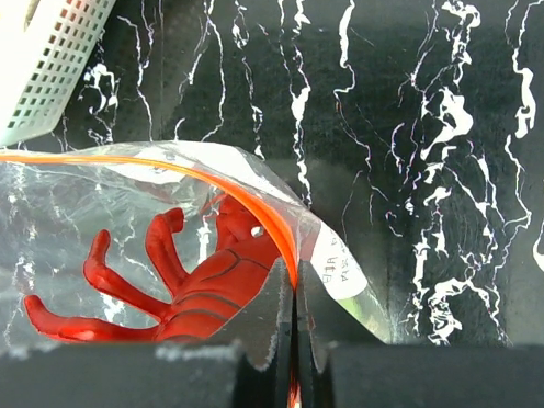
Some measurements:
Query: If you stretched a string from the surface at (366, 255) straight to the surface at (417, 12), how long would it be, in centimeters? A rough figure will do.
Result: 20 cm
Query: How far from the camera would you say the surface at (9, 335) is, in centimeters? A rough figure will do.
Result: Estimated at 45 cm.
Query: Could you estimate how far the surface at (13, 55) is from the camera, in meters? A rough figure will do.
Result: 0.31 m, roughly.
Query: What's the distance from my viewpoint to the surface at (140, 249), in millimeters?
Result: 409 mm or so.
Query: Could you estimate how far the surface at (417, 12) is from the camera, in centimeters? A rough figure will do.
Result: Estimated at 33 cm.
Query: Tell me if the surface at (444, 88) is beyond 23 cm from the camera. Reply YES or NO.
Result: YES.
